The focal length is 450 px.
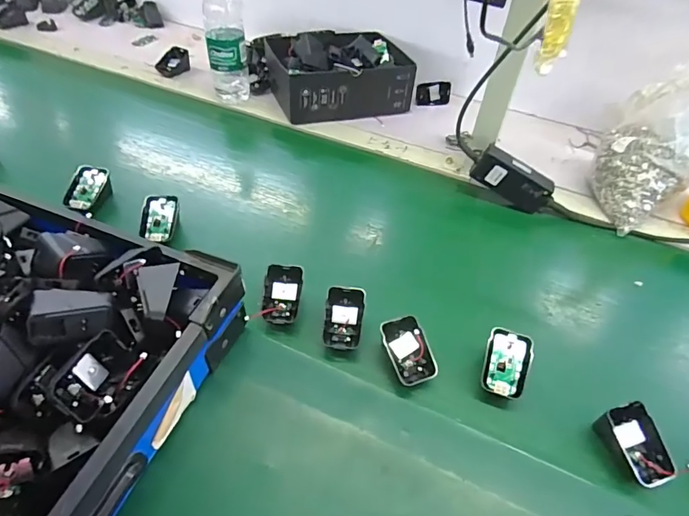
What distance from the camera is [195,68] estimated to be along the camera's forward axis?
3.084ft

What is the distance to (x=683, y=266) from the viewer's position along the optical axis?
2.254 feet

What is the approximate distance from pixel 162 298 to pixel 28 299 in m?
0.109

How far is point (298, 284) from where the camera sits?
0.516 metres

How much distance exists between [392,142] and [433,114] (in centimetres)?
18.2

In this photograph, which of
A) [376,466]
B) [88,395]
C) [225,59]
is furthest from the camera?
[225,59]

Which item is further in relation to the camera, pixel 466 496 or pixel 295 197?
pixel 295 197

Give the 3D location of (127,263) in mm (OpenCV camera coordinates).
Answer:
(-213, 6, 436)

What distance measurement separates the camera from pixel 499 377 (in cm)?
46.1

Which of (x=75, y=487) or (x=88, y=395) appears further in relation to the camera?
(x=88, y=395)

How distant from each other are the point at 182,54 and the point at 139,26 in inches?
11.61

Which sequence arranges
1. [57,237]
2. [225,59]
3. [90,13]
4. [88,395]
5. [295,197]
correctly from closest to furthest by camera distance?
[88,395], [57,237], [295,197], [225,59], [90,13]

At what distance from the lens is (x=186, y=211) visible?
24.63 inches

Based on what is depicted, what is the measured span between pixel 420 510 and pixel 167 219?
449mm

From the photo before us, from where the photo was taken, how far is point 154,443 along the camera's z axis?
38.6 centimetres

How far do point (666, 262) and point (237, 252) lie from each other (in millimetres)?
643

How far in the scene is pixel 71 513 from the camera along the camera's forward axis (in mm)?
305

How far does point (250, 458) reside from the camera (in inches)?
15.90

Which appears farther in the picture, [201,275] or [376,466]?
[201,275]

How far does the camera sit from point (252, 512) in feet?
1.231

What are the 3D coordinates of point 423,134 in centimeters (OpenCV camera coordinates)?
(16.0, -25.1, 90.2)

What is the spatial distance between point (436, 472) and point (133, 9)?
1.244 m

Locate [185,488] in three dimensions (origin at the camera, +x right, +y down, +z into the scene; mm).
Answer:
(-137, 198, 383)
